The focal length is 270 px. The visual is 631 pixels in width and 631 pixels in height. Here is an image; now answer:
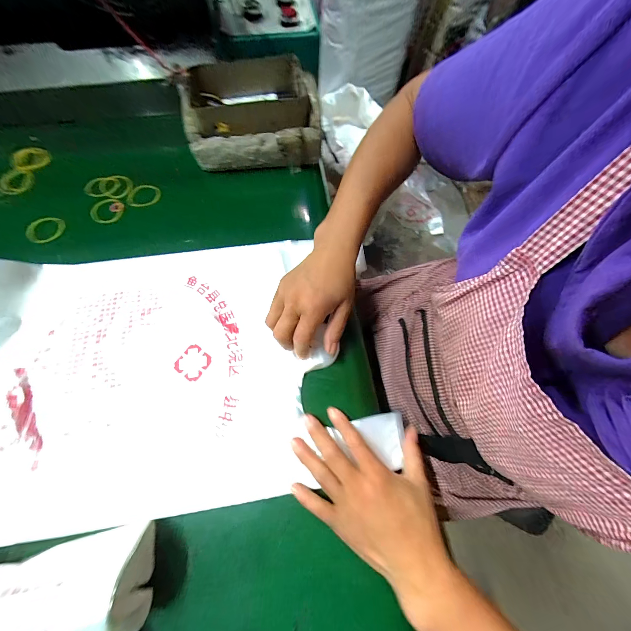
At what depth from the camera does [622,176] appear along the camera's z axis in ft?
0.485

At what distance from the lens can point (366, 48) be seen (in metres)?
1.099

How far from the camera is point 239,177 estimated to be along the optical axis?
17.42 inches

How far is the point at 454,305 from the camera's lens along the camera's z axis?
10.10 inches

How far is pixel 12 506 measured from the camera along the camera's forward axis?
0.260 meters

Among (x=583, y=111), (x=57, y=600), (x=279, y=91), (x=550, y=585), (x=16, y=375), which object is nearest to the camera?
(x=583, y=111)

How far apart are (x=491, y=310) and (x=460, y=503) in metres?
0.310

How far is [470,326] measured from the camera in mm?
240

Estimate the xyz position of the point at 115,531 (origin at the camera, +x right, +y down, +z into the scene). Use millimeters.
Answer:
(-192, 207, 255)

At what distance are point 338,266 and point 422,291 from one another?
0.173m

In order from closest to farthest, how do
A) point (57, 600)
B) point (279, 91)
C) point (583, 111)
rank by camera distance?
point (583, 111), point (57, 600), point (279, 91)

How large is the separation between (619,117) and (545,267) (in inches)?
3.32

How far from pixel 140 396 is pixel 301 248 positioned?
0.267 meters

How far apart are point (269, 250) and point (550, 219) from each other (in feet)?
0.953

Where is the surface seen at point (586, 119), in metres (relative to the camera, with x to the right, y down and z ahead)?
(0.158, -0.114, 0.155)

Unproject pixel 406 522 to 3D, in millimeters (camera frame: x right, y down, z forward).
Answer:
(79, 181, 232)

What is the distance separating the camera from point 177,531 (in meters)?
0.295

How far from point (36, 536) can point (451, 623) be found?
0.376 meters

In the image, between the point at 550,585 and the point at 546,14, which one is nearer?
the point at 546,14

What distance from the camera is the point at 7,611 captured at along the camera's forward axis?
188 mm

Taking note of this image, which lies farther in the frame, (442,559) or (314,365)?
(314,365)

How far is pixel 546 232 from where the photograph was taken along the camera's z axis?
0.587 feet
